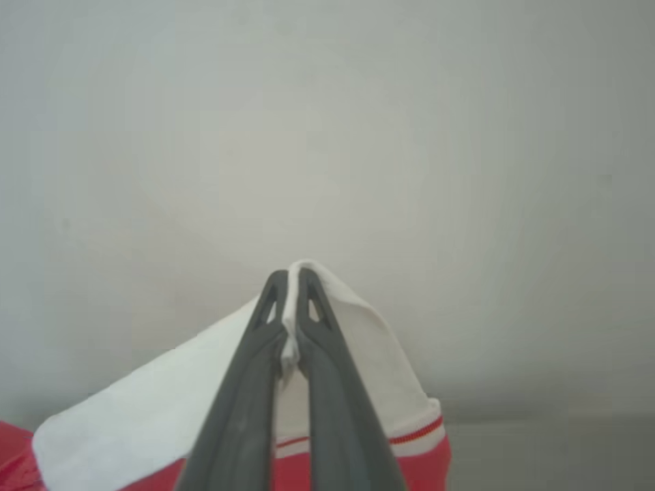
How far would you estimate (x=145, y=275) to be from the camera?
1.328 ft

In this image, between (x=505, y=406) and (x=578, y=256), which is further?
(x=505, y=406)

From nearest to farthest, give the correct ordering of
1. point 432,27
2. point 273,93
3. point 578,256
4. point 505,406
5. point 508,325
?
1. point 432,27
2. point 273,93
3. point 578,256
4. point 508,325
5. point 505,406

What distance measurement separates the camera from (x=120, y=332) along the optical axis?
45.3cm

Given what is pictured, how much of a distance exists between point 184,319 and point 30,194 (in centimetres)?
23.4

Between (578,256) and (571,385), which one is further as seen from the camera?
(571,385)

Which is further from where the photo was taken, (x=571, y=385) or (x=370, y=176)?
(x=571, y=385)

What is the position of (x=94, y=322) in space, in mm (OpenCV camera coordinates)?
(-334, 110, 451)

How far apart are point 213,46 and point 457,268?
12.16 inches

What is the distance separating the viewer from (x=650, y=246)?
0.323 meters

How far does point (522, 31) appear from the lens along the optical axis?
0.866ft

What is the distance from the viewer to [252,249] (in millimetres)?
372

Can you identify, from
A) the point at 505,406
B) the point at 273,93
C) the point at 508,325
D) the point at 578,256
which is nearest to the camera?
the point at 273,93

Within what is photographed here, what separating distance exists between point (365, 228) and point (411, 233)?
46 millimetres

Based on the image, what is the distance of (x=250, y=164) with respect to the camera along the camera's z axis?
331 mm

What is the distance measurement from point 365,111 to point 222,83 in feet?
0.422

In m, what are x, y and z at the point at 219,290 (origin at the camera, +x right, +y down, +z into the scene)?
(-0.132, 0.055, 0.402)

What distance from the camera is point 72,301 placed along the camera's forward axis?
0.438 meters

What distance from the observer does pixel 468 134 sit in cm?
30.0

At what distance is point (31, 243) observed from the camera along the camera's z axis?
0.403m

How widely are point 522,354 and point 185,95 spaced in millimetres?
454

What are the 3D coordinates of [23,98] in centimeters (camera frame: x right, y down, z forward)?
(-31.0, -15.2, 32.6)

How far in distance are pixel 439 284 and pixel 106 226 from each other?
0.386 meters
